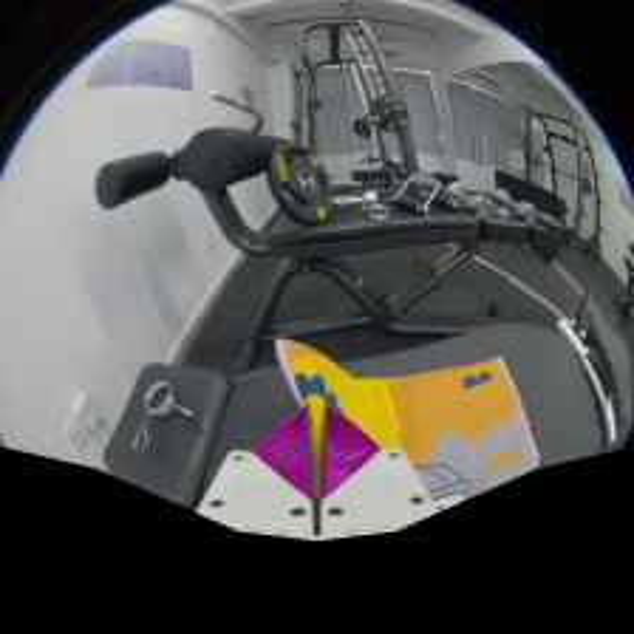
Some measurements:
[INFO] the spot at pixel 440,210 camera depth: 66.8 cm
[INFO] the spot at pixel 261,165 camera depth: 50.6 cm
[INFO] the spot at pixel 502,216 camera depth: 63.7 cm
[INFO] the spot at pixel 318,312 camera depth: 135.6 cm
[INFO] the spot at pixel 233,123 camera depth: 161.6 cm
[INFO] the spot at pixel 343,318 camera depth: 105.3 cm
